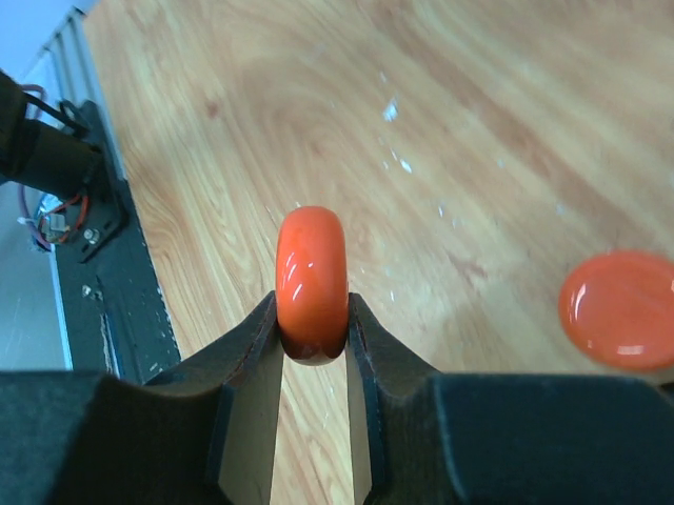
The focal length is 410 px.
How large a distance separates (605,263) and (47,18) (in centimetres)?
72.8

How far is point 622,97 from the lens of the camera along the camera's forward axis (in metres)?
0.197

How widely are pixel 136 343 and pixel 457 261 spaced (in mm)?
262

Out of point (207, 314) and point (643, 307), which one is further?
point (207, 314)

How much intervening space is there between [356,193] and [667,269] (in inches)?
6.34

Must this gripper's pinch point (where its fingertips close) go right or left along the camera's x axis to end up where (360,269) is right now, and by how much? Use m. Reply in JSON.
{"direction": "right", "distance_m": 0.022}

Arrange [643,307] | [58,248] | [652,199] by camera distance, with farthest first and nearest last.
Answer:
[58,248], [652,199], [643,307]

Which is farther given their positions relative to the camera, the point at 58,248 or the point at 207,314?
the point at 58,248

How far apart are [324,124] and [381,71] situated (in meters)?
0.052

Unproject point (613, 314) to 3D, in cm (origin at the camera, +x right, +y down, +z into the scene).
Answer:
(11.2, 2.6, 16.2)

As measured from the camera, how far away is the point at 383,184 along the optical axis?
0.253 meters

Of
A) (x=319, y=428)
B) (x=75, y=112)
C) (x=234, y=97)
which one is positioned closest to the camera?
(x=319, y=428)

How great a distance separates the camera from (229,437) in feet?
0.212

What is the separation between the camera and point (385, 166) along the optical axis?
0.255m

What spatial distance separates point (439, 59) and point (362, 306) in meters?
0.194

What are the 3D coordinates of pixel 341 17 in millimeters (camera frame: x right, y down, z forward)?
(6, -176, 307)

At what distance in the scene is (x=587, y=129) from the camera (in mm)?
202

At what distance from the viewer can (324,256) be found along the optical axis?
0.111 meters

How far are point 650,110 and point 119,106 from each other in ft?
1.532

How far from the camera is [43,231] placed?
1.462 feet

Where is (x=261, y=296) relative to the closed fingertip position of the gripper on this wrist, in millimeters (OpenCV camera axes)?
(-43, 12, 130)

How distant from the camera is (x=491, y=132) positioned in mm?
227

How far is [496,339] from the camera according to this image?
0.653ft

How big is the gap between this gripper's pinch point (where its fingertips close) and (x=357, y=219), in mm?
115

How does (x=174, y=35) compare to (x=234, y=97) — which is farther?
(x=174, y=35)

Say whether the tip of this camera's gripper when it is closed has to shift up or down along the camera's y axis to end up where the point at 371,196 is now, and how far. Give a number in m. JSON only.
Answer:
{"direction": "up", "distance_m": 0.053}

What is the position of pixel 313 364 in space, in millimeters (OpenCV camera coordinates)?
(-6, 33, 118)
